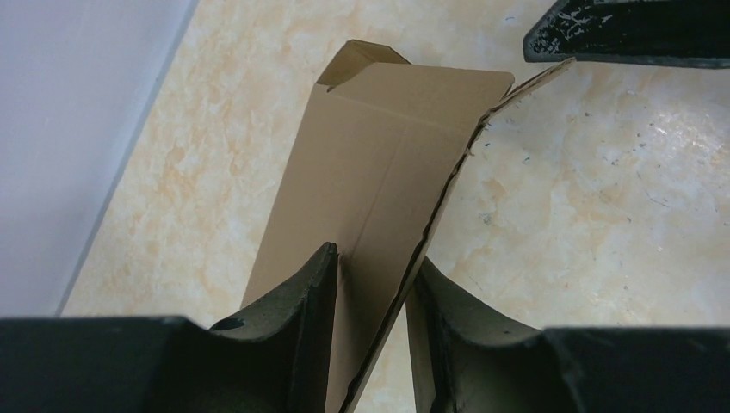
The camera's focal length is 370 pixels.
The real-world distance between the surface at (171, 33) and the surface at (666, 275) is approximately 58.8 centimetres.
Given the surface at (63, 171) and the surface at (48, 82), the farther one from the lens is the surface at (63, 171).
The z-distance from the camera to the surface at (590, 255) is 28.3 centimetres.
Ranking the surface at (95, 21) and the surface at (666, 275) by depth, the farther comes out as the surface at (95, 21).
